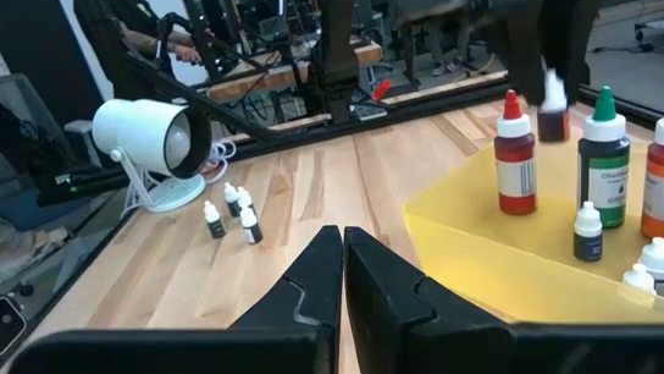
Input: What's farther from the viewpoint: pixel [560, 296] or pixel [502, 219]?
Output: Pixel [502, 219]
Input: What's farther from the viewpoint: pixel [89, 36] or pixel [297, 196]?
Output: Pixel [89, 36]
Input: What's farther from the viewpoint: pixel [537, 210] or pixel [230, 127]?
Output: Pixel [230, 127]
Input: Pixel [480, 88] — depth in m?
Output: Approx. 0.765 m
